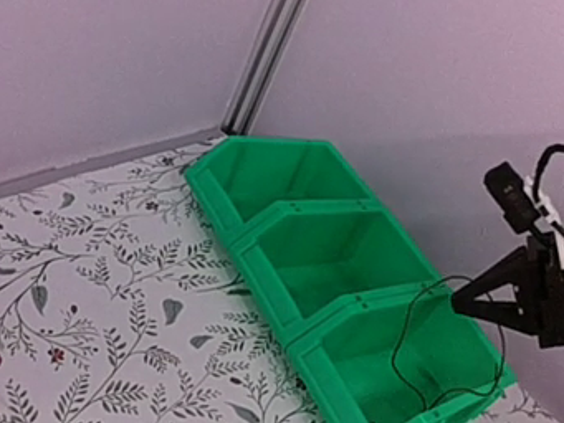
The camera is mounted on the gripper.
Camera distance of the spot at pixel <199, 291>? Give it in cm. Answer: 52.2 centimetres.
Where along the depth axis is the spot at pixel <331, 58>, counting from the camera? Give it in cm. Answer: 71.2 centimetres.
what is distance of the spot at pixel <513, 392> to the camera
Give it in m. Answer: 0.581 metres.
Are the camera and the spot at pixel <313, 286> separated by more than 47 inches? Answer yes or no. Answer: No.
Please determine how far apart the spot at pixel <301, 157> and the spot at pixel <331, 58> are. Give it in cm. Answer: 14.6 centimetres.
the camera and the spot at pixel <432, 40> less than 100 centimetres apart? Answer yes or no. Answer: Yes.
